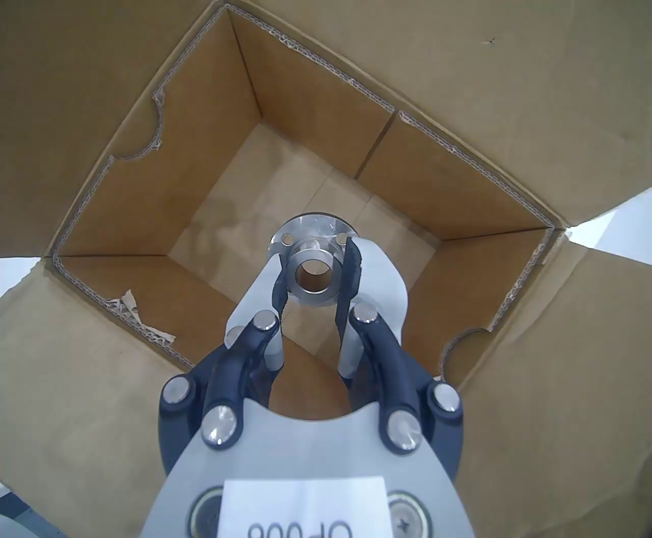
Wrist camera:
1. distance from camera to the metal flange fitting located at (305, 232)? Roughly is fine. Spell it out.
Thirteen centimetres.
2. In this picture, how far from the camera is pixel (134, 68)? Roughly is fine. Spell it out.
Fifteen centimetres.
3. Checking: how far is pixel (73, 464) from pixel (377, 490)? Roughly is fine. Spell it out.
Twenty-one centimetres.
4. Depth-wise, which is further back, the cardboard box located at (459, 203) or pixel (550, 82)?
The cardboard box located at (459, 203).
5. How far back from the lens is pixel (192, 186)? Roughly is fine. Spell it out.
Twenty-seven centimetres.
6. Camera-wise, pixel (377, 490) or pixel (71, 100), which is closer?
Pixel (377, 490).
